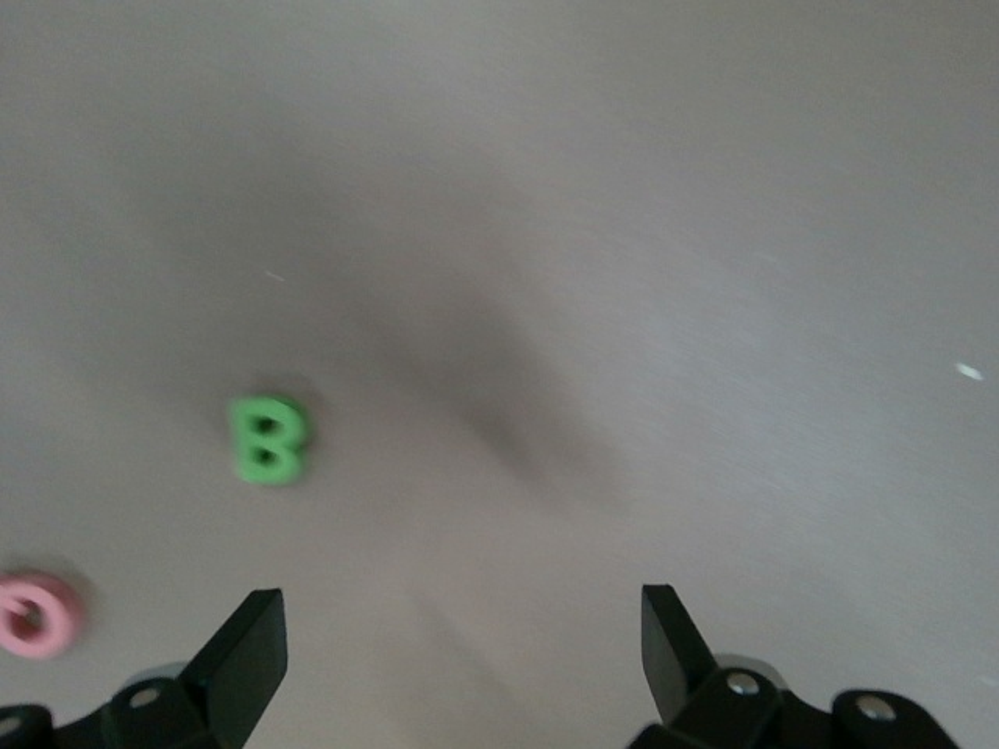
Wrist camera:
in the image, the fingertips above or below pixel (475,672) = above
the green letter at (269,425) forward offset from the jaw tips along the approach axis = 0.064 m
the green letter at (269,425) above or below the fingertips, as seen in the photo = above
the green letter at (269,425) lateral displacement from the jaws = 0.075 m left
